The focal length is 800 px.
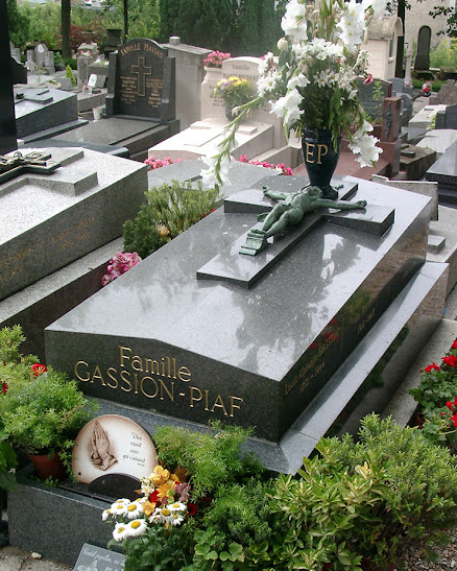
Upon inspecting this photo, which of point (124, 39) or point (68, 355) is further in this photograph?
point (124, 39)

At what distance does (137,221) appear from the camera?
21.8 ft

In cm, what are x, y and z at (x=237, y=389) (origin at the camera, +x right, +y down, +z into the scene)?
(5, 55, 417)

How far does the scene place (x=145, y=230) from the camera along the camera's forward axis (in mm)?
6582

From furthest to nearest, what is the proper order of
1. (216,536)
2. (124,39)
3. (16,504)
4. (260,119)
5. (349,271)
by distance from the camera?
(124,39)
(260,119)
(349,271)
(16,504)
(216,536)

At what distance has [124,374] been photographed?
4.46 meters

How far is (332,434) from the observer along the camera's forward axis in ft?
14.8

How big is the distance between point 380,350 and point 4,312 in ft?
8.83

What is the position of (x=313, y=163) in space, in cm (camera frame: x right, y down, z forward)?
(64, -92, 603)

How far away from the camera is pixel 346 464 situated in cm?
396

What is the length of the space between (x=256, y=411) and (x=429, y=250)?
3.83 meters

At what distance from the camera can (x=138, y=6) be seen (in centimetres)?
4125

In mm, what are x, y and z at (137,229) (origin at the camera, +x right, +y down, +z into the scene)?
(-751, -463, 6591)

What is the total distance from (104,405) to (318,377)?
1.25 metres

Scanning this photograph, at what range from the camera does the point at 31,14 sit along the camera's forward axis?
1562 inches

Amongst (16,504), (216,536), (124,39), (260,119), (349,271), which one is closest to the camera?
(216,536)

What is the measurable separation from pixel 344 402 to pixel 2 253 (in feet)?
9.17

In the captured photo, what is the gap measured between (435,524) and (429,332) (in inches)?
111

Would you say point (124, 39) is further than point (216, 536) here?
Yes

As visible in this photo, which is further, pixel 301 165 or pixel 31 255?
pixel 301 165

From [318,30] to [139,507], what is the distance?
11.7ft

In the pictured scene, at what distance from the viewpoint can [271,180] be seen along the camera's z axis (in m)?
6.98

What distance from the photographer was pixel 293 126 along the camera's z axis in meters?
5.86
